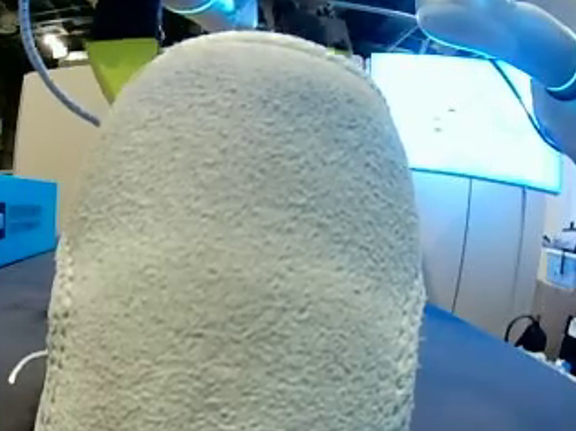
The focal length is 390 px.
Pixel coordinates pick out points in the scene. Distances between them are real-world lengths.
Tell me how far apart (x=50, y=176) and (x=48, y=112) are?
486 millimetres

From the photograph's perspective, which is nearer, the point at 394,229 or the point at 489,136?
the point at 394,229

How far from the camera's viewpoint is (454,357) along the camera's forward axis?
312 mm

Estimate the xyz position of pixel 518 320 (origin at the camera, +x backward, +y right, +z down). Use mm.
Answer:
(-2325, 1669, 621)

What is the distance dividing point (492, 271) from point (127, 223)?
2.75m

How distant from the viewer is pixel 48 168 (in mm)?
2331

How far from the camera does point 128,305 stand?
0.05m

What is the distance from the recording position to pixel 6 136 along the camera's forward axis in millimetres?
4930

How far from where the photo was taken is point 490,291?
7.818ft

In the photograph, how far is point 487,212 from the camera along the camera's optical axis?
93.12 inches

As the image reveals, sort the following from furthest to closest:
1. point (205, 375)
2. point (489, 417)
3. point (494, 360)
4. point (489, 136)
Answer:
point (489, 136) > point (494, 360) > point (489, 417) > point (205, 375)

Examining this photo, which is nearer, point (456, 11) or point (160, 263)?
point (160, 263)

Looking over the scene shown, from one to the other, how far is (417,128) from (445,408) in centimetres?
192.7

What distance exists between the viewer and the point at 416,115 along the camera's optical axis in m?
1.95

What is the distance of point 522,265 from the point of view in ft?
7.80

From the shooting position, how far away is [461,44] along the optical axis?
1.525 ft

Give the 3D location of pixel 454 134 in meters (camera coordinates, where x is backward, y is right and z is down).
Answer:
(-1.864, 0.872, -0.451)

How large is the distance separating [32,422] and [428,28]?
581mm

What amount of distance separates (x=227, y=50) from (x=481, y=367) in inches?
12.78

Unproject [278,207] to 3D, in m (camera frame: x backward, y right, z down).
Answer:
(-0.057, -0.001, -0.001)

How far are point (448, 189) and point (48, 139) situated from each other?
2709mm

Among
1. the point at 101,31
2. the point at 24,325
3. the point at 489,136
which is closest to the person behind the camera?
the point at 101,31

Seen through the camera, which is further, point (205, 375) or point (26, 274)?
point (26, 274)
